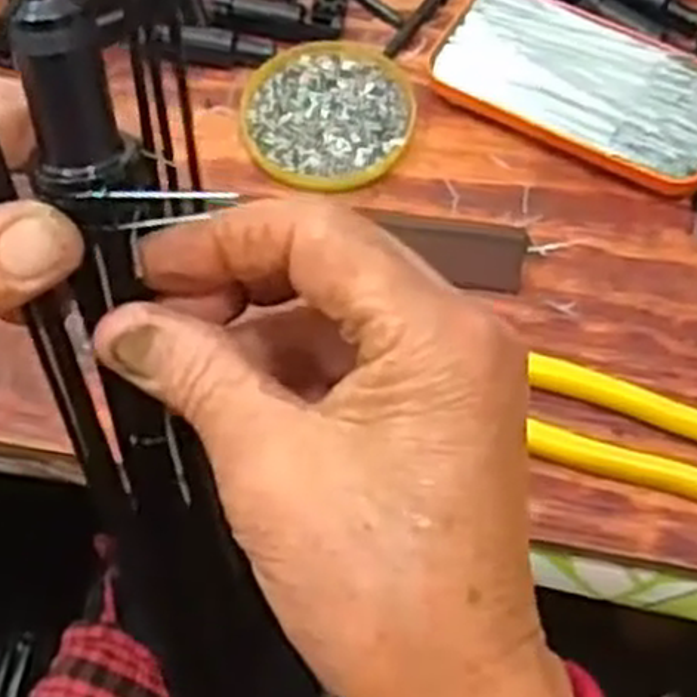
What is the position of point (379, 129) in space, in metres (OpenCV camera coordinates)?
(0.015, -0.107, 0.536)

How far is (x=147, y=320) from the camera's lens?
10.28 inches

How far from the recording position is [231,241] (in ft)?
0.830

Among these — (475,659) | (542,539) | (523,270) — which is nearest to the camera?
(475,659)

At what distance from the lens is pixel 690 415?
462 millimetres

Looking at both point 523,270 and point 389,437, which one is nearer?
point 389,437

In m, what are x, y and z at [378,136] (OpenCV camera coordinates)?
(0.014, -0.103, 0.533)

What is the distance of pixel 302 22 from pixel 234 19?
0.035m

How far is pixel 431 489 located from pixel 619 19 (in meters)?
0.386

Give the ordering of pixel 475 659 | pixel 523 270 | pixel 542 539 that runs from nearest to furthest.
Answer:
pixel 475 659
pixel 542 539
pixel 523 270

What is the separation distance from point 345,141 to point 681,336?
0.182 metres

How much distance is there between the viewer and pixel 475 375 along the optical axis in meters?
0.238

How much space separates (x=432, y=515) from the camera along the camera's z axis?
233 mm

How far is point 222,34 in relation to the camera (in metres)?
0.554

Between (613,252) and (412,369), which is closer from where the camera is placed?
(412,369)

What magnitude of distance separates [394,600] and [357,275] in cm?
6.8

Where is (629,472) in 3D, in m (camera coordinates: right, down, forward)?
(0.115, 0.050, 0.457)

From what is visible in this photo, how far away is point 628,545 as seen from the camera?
450mm

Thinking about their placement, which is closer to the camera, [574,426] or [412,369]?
[412,369]

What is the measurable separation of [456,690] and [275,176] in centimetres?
33.5

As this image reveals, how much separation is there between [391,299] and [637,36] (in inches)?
14.28

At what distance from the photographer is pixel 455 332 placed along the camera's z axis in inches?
9.38

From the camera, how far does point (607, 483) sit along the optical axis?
1.504ft
